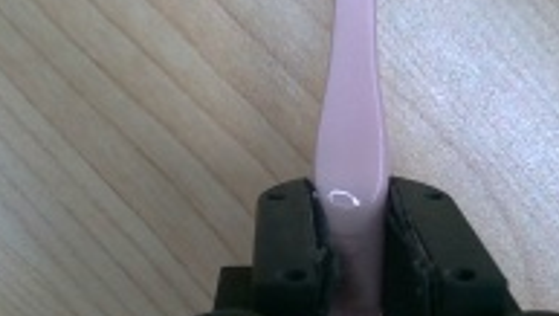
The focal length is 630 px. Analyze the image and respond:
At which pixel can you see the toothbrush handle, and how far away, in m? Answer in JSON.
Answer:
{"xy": [351, 94], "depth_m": 0.099}

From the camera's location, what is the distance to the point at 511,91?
0.135 m

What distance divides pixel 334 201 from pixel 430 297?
2.4 cm

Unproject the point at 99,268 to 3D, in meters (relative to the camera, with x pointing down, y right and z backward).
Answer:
(0.025, -0.040, -0.142)

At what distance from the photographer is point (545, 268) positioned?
13.5cm

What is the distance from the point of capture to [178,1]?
14.0cm

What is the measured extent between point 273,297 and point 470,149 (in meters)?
0.077

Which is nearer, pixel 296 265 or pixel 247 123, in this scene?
pixel 296 265

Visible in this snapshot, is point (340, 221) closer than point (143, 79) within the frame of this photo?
Yes

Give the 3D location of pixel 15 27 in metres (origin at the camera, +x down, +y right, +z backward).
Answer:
(-0.029, -0.058, -0.142)

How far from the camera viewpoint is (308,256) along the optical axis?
79 millimetres

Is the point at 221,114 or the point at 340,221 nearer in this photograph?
the point at 340,221

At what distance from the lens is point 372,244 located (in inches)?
3.67

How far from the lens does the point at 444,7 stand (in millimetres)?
135

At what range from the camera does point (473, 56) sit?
13.5 cm

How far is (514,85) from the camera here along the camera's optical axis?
135 mm

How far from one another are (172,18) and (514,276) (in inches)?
3.68

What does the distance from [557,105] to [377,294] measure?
0.224 feet
